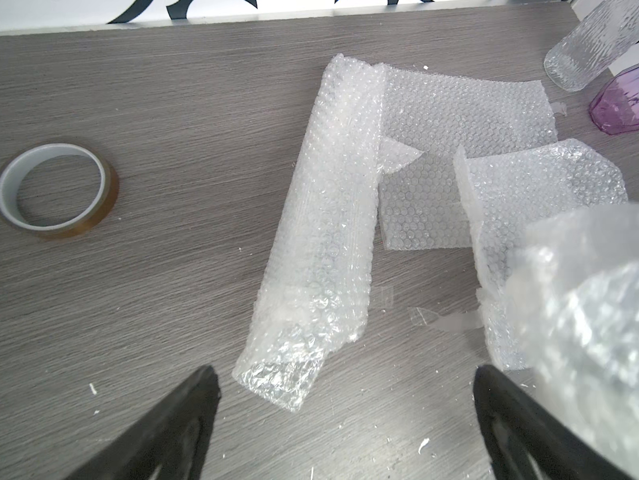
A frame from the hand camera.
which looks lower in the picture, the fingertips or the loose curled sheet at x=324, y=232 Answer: the fingertips
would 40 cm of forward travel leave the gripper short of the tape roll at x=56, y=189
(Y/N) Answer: N
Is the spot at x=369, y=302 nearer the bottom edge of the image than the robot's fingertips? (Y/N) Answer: N
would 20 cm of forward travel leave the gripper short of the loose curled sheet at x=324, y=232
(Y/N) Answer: N
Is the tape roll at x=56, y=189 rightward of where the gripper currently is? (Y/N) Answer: N
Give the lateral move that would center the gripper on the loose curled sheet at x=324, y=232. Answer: 0.013 m to the left
